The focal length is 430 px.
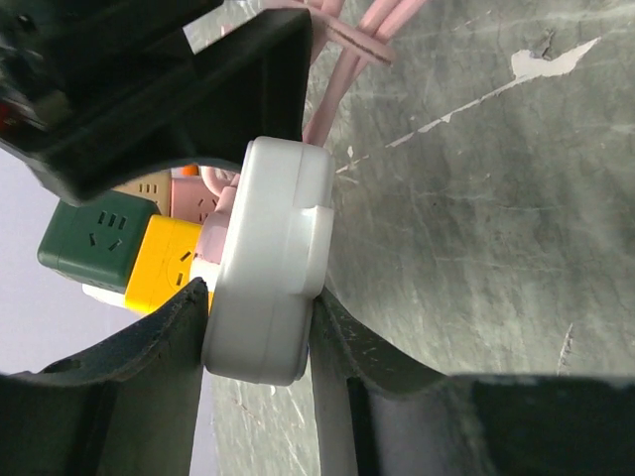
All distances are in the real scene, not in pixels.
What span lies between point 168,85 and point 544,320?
0.156 meters

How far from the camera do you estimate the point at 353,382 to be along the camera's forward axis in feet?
0.225

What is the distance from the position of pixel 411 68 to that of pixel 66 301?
56.4cm

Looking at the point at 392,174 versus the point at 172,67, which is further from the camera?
the point at 392,174

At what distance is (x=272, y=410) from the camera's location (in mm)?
429

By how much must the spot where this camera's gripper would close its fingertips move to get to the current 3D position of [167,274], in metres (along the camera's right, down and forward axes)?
(-0.067, 0.003, 0.093)

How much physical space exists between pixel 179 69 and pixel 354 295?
0.200 meters

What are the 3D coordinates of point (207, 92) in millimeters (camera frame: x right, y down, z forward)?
(-34, -46, 132)

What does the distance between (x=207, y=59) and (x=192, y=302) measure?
0.249ft

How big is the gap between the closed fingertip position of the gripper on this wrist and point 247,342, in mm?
28

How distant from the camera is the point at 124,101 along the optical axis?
10.6 cm

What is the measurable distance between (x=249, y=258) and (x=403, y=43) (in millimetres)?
167

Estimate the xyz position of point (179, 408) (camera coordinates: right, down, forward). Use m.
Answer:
(-0.033, 0.040, 0.098)

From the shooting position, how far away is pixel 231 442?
56.3 centimetres

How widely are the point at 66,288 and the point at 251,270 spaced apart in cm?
56.8

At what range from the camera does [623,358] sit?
146mm

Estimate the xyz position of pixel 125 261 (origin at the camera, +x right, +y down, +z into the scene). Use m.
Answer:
(-0.113, 0.014, 0.242)

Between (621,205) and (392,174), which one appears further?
(392,174)

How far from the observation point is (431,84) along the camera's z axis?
0.713 feet

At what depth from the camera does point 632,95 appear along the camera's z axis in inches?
5.56

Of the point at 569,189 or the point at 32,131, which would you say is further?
the point at 569,189

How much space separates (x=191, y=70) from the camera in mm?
120

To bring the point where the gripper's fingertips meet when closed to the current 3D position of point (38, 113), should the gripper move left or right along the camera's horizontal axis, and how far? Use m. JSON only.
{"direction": "left", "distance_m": 0.048}

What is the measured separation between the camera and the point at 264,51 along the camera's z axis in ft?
0.466

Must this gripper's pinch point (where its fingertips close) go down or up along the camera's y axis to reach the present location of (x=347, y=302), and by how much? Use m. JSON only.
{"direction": "down", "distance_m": 0.026}

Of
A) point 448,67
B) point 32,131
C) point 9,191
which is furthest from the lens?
point 9,191

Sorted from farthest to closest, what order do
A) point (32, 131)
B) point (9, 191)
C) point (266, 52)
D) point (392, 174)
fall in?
point (9, 191) → point (392, 174) → point (266, 52) → point (32, 131)
